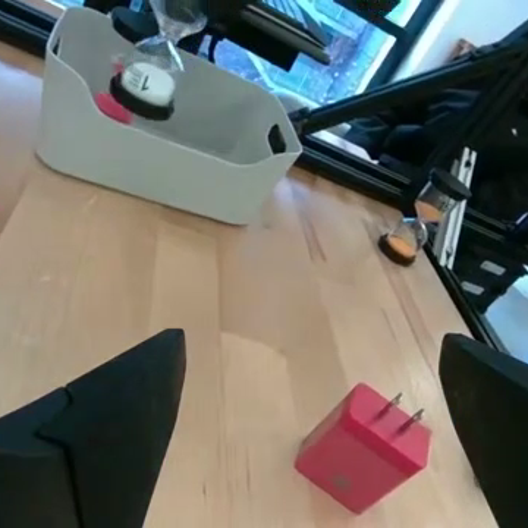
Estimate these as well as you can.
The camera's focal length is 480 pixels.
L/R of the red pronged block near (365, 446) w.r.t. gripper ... right
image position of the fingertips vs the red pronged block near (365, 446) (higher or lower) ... higher
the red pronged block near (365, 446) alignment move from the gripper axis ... right 3.8 cm / down 10.6 cm
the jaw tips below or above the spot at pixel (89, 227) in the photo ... below
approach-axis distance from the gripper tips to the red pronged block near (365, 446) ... 9.2 cm
